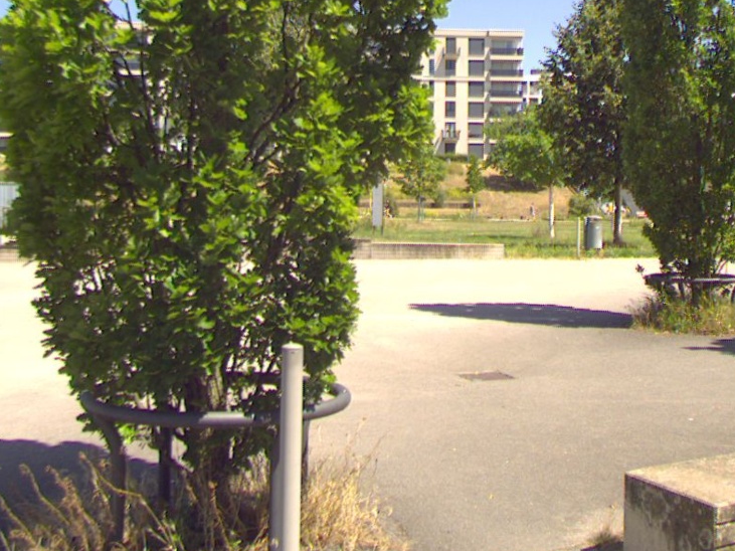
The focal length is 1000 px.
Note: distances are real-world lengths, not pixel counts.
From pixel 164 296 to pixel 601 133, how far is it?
1065 inches

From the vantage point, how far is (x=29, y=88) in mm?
3627

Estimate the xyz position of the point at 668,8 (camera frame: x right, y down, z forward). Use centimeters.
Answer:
(369, -315, 1199)

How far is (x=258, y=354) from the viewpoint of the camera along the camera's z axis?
10262 mm

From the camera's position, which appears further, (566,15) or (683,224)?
(566,15)

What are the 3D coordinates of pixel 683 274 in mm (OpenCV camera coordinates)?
(3910, -12, 12389)

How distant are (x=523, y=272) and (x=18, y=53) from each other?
15.7 metres

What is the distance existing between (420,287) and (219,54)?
1257 cm

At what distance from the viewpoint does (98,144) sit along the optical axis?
439 centimetres

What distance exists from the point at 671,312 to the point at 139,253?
9.67 m

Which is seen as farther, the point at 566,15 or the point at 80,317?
the point at 566,15

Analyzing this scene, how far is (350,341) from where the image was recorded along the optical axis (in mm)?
11322

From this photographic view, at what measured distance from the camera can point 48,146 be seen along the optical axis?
12.3 ft

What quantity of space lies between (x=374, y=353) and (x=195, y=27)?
7.18m

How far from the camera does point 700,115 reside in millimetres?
12983

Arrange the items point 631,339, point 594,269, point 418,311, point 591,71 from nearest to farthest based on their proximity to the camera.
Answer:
point 631,339 < point 418,311 < point 594,269 < point 591,71

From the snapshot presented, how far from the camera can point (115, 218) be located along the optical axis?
4.12 meters

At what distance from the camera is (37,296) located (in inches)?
172

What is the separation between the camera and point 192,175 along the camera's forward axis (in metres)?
3.74

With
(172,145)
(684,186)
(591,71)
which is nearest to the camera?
(172,145)

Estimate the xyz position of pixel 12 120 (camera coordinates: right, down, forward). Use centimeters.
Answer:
(-141, -59, 393)

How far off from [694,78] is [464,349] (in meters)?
4.19

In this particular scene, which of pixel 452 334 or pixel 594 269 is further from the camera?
pixel 594 269
